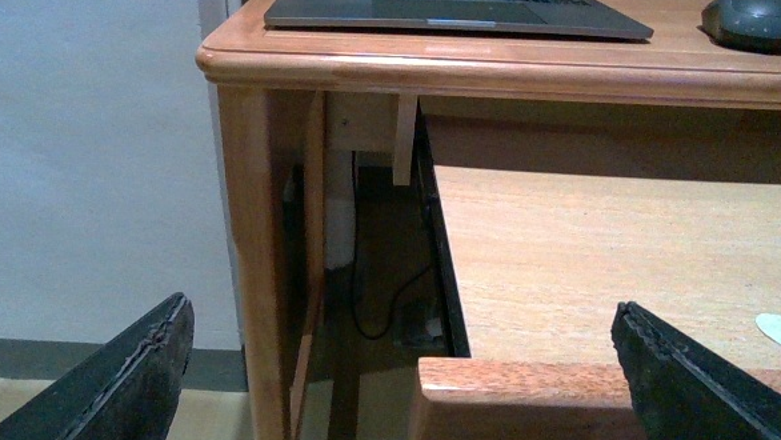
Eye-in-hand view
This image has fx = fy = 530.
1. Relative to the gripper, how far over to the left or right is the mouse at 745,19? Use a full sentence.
The side offset from the fingertips to the mouse at 745,19 works out to 28.2 cm to the right.
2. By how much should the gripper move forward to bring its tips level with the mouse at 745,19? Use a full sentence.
The approach-axis offset between the TCP and the mouse at 745,19 is 33.2 cm.
